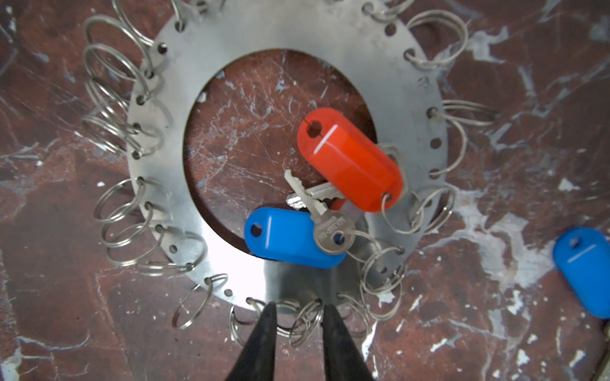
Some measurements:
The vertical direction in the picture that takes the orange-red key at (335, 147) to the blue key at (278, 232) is down.
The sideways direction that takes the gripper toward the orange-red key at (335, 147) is right.
